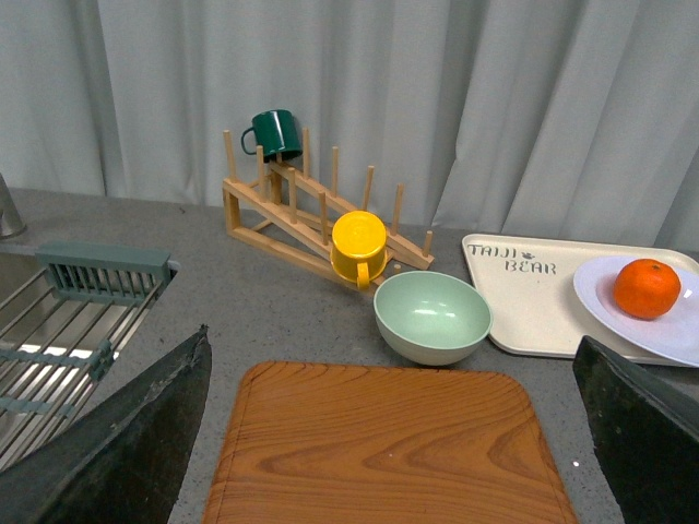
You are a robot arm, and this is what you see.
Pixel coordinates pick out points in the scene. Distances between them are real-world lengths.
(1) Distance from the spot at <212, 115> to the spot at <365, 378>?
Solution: 50.2 cm
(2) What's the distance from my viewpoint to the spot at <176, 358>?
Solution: 8.6 cm
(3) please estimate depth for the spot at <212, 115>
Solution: 70.8 cm
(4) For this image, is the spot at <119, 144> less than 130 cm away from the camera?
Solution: yes
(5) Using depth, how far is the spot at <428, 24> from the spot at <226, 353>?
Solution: 51.0 cm
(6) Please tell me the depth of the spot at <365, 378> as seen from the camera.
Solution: 46.4 cm
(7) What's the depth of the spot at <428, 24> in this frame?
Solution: 59.8 cm
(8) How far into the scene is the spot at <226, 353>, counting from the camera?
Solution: 49.6 cm
